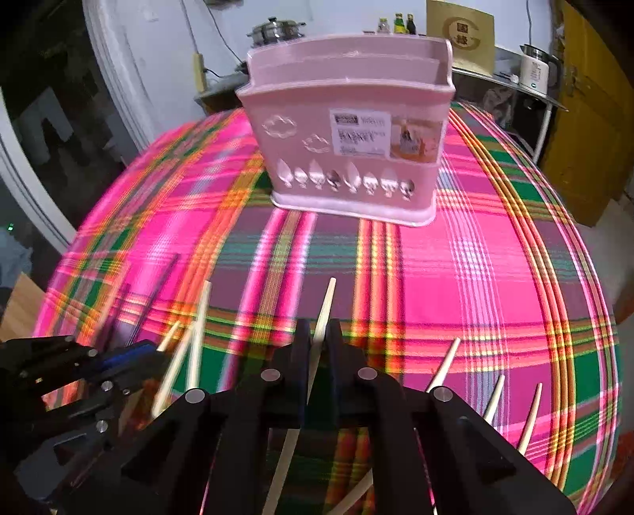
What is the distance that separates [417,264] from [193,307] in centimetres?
16.4

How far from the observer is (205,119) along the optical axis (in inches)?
18.40

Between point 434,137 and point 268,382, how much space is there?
0.15 metres

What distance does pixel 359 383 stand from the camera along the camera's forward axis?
77 mm

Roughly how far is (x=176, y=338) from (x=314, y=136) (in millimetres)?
173

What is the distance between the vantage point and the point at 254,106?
13.9 centimetres

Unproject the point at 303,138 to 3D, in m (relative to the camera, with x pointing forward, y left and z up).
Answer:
(0.153, 0.008, 0.088)

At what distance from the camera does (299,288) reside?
0.530 feet

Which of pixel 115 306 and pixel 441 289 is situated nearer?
pixel 441 289

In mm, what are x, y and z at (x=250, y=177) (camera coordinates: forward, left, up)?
(255, 73, 99)

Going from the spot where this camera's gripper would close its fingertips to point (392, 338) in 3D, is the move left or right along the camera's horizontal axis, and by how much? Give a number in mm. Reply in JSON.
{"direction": "right", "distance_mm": 43}

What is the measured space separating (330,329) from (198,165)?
1.039 feet

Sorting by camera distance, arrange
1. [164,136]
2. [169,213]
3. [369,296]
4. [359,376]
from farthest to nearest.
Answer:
1. [164,136]
2. [169,213]
3. [369,296]
4. [359,376]

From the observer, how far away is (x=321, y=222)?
7.63 inches

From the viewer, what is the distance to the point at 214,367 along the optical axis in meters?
0.14

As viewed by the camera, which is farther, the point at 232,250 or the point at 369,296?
the point at 232,250

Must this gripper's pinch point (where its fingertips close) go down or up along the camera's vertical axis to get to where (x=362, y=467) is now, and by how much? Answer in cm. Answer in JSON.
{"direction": "down", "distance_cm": 6.8}

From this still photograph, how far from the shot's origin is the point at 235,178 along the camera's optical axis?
260 mm

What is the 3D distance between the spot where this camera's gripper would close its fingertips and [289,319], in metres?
0.03

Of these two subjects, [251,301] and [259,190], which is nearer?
[251,301]

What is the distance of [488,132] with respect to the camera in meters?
0.27

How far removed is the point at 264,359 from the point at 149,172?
410 mm

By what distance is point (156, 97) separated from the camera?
72.7cm

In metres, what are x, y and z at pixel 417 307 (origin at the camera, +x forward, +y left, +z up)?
(0.140, -0.063, -0.026)

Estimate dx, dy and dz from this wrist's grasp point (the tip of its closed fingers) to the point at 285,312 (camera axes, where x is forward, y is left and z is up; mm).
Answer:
(24, 20, 7)

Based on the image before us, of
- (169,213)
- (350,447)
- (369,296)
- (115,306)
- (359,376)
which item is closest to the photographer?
(359,376)

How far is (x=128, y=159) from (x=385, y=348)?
212.0 centimetres
